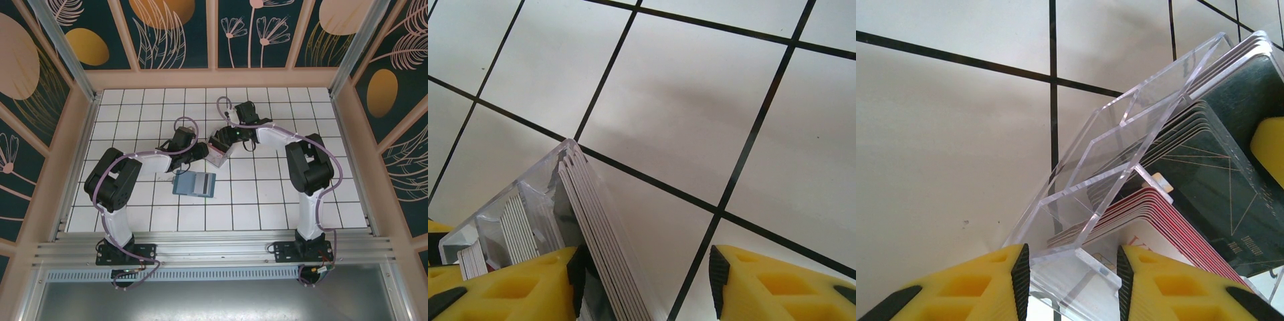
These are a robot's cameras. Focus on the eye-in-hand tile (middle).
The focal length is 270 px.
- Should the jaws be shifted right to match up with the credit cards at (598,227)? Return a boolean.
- false
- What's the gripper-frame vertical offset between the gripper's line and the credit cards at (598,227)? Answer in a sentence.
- The vertical component of the credit cards at (598,227)'s offset from the gripper axis, in the wrist image, is 0.4 inches up.
